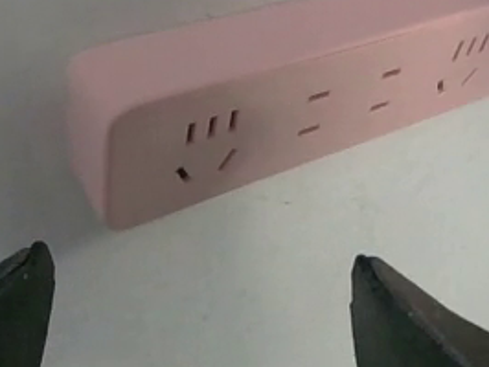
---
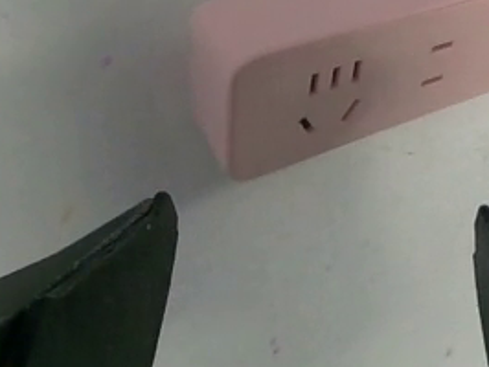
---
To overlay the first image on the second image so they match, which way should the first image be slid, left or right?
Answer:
right
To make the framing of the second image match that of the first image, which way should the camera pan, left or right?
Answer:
right
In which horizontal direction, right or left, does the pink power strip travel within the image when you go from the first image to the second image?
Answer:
right
